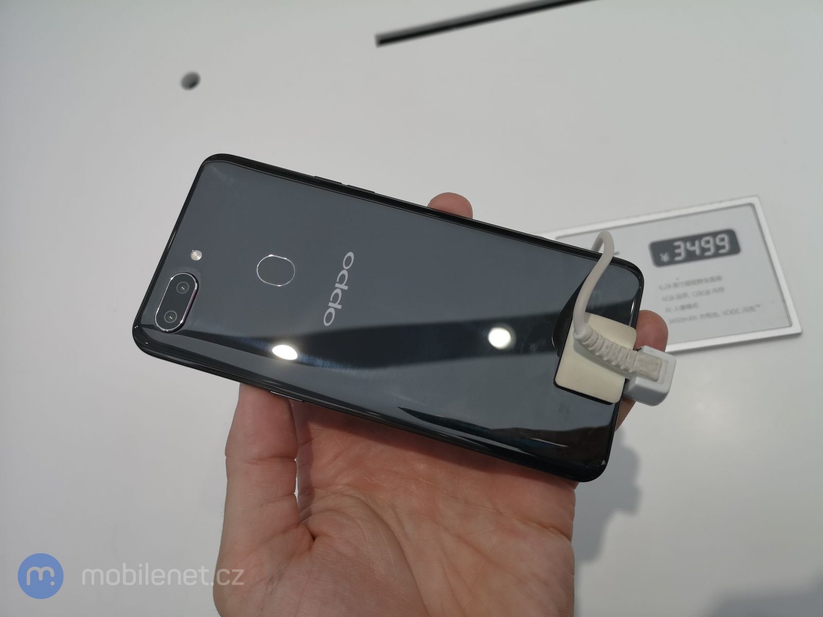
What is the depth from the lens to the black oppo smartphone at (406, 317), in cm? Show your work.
Edge pixels: (161, 255), (622, 392)
Real size across the line of sight ≈ 15.8 cm
Size in pixels = √((622 − 161)² + (392 − 255)²) = 481 px
Focal length ≈ 640 px
Depth = focal length × real size ÷ size in pixels = 640 × 15.8 ÷ 481 = 21.0 cm
